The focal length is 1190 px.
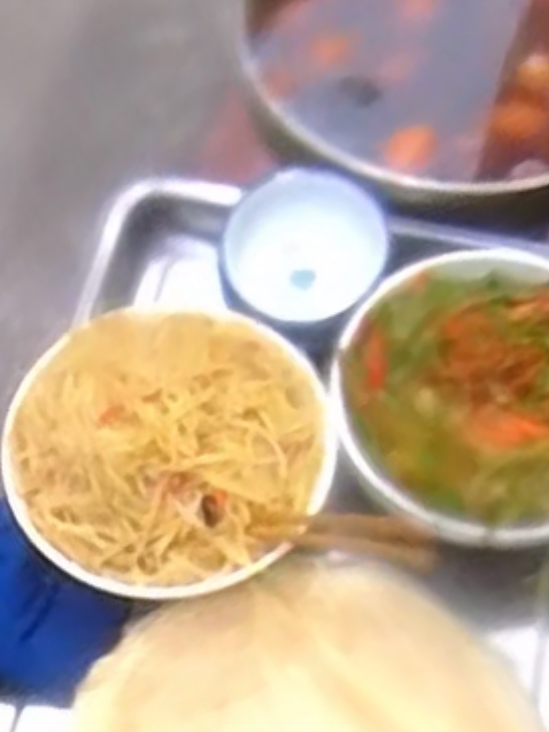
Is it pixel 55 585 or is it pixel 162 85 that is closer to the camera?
pixel 55 585

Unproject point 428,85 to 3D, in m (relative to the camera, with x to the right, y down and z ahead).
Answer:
(0.116, -0.209, 0.899)

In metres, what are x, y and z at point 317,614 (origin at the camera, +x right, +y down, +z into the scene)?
(0.026, 0.151, 0.717)

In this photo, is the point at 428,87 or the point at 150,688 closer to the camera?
the point at 150,688

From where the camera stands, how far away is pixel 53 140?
164.0 cm

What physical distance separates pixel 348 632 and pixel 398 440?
0.12 m

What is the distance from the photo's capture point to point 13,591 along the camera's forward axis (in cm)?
70.6

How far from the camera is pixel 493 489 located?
0.71 meters

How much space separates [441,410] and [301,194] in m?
0.18

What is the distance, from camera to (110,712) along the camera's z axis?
0.69 metres

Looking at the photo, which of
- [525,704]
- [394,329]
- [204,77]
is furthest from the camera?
[204,77]

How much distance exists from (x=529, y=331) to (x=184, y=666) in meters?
0.30

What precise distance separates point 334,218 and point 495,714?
13.58 inches

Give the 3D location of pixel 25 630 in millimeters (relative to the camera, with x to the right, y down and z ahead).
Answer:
(-150, 159, 709)

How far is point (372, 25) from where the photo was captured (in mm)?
941

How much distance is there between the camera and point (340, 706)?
27.53 inches

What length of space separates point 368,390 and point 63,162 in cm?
96.7

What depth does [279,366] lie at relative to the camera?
2.480 feet

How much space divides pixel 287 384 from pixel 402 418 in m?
0.08

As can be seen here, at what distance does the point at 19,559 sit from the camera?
0.70 metres

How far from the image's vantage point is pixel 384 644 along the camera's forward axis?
27.91 inches

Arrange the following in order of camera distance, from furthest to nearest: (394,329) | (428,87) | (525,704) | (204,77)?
1. (204,77)
2. (428,87)
3. (394,329)
4. (525,704)
